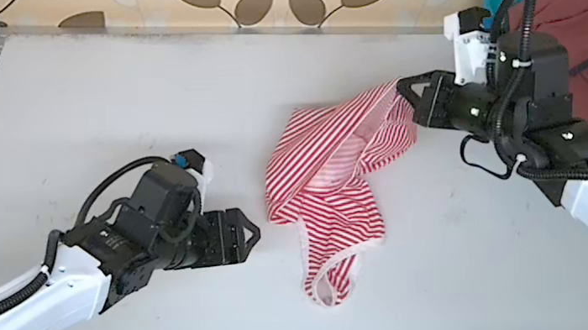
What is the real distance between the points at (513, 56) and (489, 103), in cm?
8.1
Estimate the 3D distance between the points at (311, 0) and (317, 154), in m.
0.410
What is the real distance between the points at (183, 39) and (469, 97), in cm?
65.4
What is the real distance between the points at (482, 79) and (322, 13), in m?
0.548
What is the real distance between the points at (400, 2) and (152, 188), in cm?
74.3
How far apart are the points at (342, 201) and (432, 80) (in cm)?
30.2
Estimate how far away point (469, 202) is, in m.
0.981
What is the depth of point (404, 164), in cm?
101.6
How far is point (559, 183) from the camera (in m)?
0.572
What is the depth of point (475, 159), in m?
0.718
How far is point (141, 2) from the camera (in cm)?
121.4
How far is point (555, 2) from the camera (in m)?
1.092
